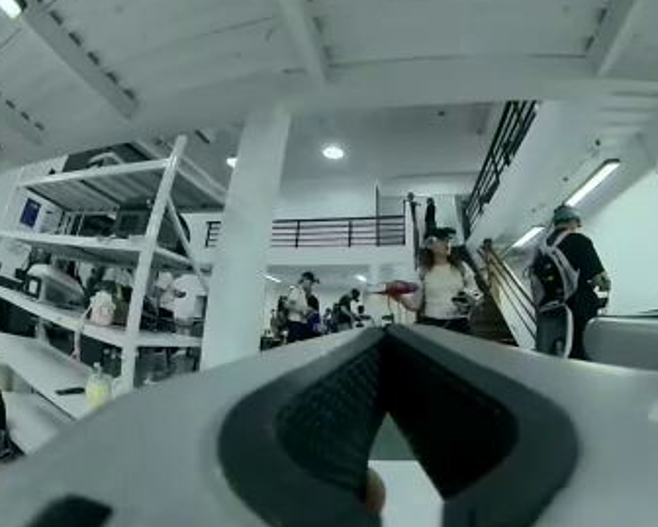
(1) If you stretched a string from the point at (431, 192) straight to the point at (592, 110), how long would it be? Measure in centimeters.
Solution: 596.9 cm
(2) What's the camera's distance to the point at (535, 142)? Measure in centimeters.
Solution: 243.6 cm
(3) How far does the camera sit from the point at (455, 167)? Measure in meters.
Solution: 6.728 m
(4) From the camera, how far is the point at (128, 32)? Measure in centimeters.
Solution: 153.9 cm
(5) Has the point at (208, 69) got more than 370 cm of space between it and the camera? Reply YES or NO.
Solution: NO
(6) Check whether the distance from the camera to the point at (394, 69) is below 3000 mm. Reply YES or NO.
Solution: YES
